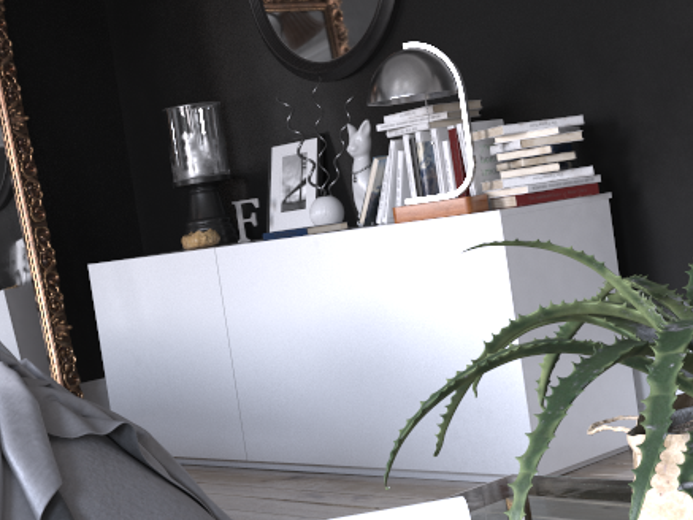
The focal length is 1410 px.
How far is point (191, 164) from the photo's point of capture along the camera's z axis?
6.10m

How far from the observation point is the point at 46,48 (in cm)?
668

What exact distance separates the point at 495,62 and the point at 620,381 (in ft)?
4.15

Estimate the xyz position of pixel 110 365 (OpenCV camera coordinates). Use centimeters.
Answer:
(-103, 46, 610)

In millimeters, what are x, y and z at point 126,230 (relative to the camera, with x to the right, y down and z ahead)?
(-1081, -143, 6894)

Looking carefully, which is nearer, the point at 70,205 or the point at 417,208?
the point at 417,208

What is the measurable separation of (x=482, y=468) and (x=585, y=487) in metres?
2.80

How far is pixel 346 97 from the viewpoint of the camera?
574 cm

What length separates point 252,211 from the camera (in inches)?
247

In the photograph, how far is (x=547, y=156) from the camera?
4.61 metres

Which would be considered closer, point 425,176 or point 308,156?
point 425,176

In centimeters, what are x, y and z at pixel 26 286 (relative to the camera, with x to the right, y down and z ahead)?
(-145, 12, 635)

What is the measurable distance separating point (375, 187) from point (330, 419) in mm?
861

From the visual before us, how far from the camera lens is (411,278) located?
15.3 feet

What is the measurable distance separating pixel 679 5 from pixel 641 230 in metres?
0.76

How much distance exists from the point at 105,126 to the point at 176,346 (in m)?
1.60

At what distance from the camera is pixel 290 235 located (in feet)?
16.8

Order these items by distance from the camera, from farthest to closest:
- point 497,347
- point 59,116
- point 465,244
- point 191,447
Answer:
point 59,116
point 191,447
point 465,244
point 497,347

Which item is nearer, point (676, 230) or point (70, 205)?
point (676, 230)

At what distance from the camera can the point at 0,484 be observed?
3.24m

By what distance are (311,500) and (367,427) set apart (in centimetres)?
35

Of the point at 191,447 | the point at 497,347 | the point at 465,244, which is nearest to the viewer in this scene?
the point at 497,347

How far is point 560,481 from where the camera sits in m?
1.82
